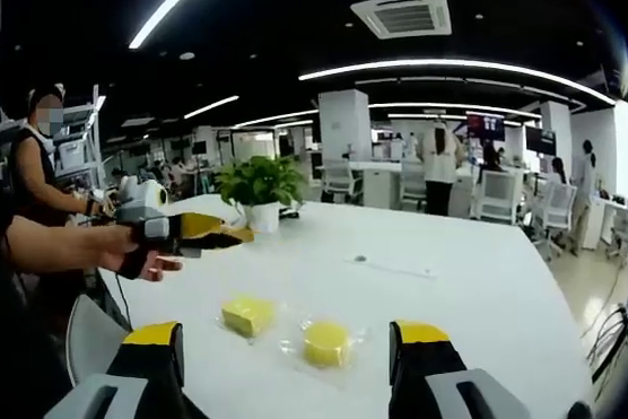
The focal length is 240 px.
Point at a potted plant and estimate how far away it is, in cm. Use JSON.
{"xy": [262, 184], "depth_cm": 87.4}
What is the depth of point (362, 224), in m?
0.994
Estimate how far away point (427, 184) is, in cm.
241.9
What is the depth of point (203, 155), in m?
5.453
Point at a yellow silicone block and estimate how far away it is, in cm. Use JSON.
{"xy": [324, 338], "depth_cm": 36.5}
